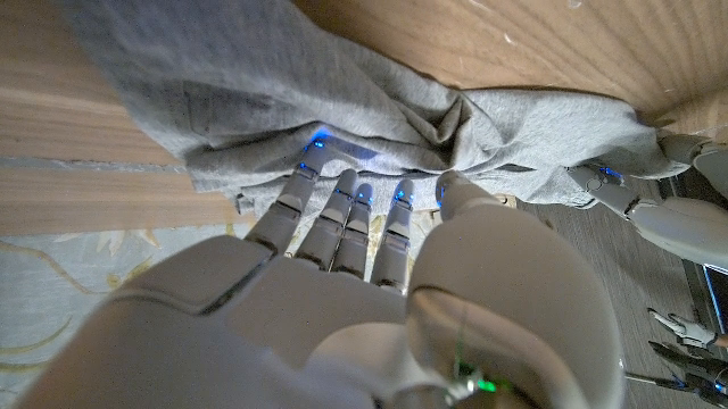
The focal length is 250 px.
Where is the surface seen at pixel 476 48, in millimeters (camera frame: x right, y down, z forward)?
(51, -72, 119)

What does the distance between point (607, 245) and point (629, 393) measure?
760 mm

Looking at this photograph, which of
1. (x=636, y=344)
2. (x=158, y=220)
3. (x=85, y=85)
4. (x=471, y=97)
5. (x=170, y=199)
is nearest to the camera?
(x=85, y=85)

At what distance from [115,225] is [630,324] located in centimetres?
221.2

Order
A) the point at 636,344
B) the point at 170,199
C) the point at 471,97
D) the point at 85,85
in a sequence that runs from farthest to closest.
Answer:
1. the point at 636,344
2. the point at 170,199
3. the point at 471,97
4. the point at 85,85

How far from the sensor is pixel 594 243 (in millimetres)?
1604

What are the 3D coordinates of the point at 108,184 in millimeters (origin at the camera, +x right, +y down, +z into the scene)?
(-206, -21, 202)

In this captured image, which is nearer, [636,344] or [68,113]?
[68,113]

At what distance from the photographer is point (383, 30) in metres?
0.102

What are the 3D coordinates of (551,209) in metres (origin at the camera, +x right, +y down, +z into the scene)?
(1.270, -0.026, 1.769)

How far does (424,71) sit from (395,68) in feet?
0.066

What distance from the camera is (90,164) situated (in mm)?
165

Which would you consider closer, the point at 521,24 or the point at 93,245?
the point at 521,24

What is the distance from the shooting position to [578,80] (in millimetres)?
162

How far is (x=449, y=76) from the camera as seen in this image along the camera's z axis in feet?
0.442

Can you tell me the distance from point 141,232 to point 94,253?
5.3 centimetres

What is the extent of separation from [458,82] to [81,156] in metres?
0.229

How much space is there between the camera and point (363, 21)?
0.097m

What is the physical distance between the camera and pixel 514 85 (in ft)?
0.513

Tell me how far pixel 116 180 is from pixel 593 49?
323 millimetres

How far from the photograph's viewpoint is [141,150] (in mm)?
161

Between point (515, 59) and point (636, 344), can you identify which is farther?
point (636, 344)

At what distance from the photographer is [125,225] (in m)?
0.337
